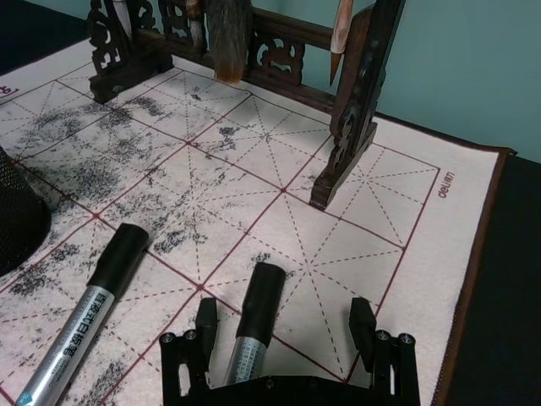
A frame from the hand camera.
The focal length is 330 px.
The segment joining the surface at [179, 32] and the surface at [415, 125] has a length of 23.6 cm.
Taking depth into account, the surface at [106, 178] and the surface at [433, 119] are 30.0 cm apart.
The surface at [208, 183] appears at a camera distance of 26.3 cm.
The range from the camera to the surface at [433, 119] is 32.0 cm.
